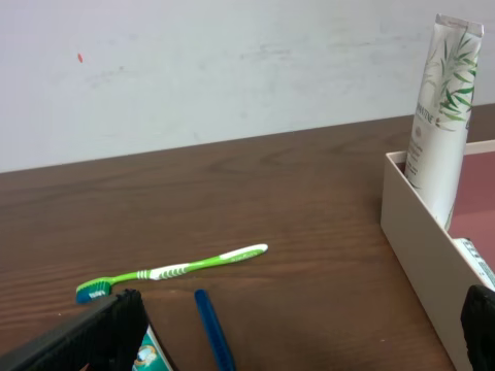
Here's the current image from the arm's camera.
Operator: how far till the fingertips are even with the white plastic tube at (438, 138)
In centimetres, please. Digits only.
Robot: 17.7
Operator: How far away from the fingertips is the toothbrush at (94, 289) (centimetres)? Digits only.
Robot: 29.7
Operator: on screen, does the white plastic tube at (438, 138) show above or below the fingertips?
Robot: above
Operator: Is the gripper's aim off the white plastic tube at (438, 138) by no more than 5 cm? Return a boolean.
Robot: false
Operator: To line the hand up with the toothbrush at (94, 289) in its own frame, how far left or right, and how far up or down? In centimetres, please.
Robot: left by 19.0; down by 15.3
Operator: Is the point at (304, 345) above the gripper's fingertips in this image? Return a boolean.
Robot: false
